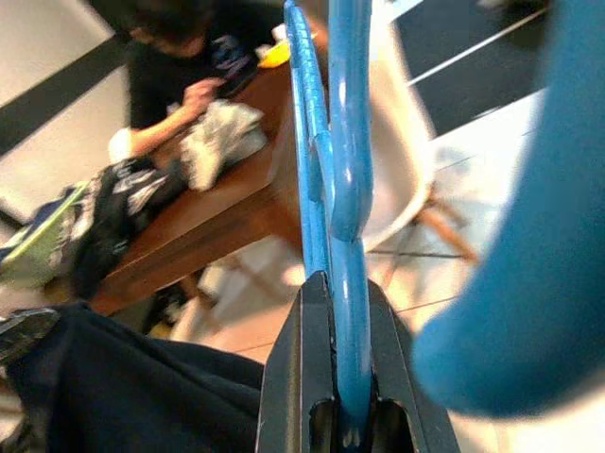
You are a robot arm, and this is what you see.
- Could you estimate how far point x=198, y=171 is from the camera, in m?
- around 0.657 m
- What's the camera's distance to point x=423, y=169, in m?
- around 0.765 m
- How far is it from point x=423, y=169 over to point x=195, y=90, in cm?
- around 64.8 cm
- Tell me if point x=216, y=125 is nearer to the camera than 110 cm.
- yes
